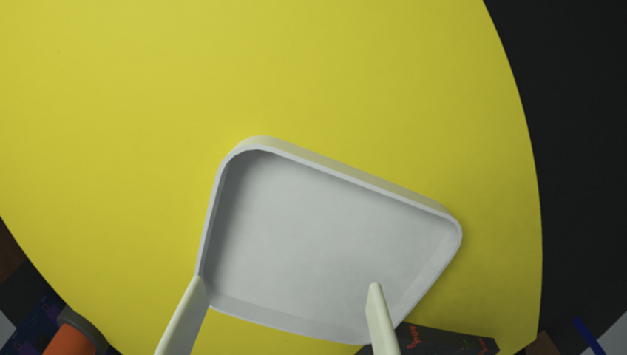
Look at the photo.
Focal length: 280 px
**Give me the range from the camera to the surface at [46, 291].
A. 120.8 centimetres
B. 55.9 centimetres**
A

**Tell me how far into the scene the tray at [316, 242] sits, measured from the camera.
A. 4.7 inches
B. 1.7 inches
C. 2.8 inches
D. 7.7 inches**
D

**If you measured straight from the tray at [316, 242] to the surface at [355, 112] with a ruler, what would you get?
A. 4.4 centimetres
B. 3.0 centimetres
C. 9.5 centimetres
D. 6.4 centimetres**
C

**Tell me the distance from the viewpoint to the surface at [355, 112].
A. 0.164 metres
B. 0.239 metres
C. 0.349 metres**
A

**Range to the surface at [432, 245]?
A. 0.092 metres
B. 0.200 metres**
B

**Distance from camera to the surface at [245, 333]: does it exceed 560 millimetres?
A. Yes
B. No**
B

